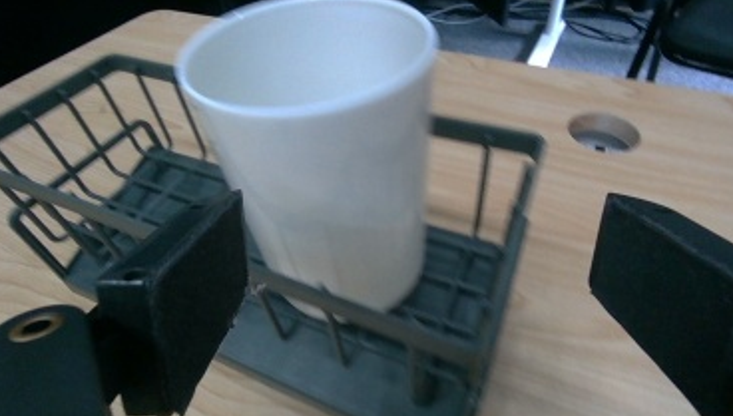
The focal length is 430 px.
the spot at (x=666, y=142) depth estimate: 0.304 m
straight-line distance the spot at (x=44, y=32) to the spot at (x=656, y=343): 1.262 m
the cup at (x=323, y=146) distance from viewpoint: 0.107 m
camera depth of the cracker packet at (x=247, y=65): no cracker packet in this image
